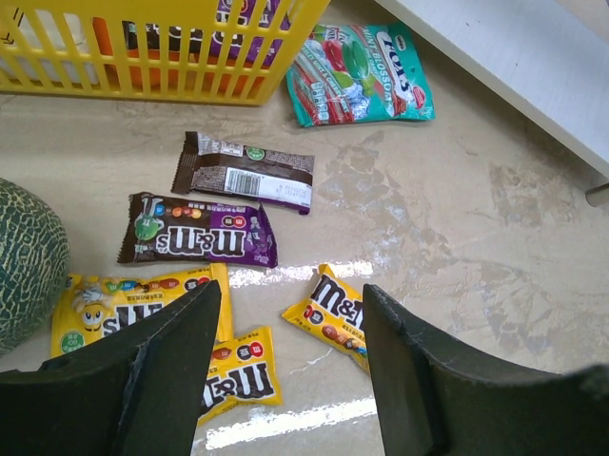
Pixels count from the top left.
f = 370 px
Is the yellow basket at [70, 51] beyond where the jaws end up after a 8.8 cm advance along their pointing direction?
yes
how far do the fingers have to go forward to get to the green netted melon at [34, 249]
I need it in centimeters. Use a full sentence.
The fingertips would come level with the green netted melon at [34, 249] after a forward move of 4.9 cm.
Could you tell me how far to the left or right the green netted melon at [34, 249] is from the fingers in centimeters? Use a full sentence.
In the left-right direction, the green netted melon at [34, 249] is displaced from the claw by 14.6 cm left.
Hey, is the teal candy bag at [354, 73] within 20 cm of your fingertips right now?
no
Tell me the sideways distance I'd have to cover to line up with the yellow basket at [70, 51]. I need it in centimeters. Use a full sentence.
Laterally, the yellow basket at [70, 51] lies away from the gripper tips by 16.2 cm left.
